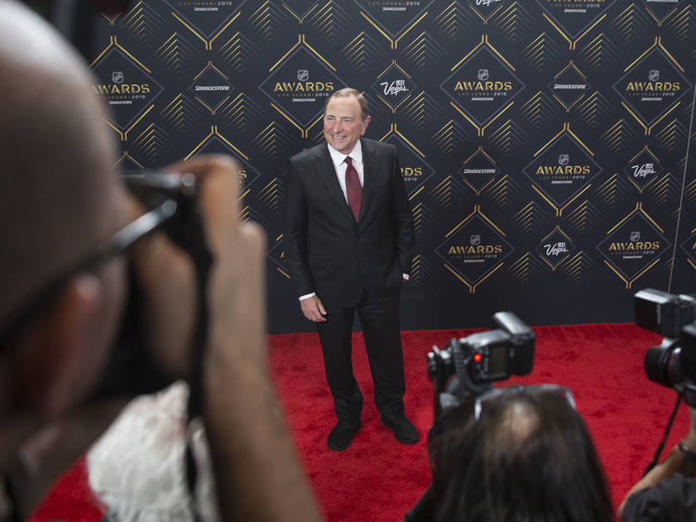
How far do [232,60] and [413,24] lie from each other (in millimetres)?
1243

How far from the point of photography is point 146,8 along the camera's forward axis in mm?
4148

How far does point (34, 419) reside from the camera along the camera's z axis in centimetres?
43

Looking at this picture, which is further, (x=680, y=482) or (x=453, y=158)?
(x=453, y=158)

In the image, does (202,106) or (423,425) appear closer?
(423,425)

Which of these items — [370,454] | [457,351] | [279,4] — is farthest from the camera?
[279,4]

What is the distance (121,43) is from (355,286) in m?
2.41

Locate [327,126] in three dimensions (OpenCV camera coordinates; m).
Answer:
(-0.11, -0.68, 3.20)

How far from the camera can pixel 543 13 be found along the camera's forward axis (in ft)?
14.2

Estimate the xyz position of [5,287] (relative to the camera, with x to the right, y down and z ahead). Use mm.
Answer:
(-216, 17, 393)

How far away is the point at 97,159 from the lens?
44 centimetres

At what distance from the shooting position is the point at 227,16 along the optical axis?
13.8 ft

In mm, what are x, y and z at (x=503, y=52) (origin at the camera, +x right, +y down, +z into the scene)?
(1064, -1425, 4361)

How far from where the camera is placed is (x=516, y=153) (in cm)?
452

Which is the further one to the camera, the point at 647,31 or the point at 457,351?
the point at 647,31

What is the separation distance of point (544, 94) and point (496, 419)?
372 cm

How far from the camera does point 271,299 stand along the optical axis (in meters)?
4.63

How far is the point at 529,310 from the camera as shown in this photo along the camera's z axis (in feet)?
15.6

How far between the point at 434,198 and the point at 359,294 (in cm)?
158

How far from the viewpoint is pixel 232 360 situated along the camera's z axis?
21.7 inches

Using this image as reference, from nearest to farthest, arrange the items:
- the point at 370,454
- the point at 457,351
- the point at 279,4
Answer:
1. the point at 457,351
2. the point at 370,454
3. the point at 279,4

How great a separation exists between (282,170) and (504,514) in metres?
3.55

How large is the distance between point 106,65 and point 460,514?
3.97 m
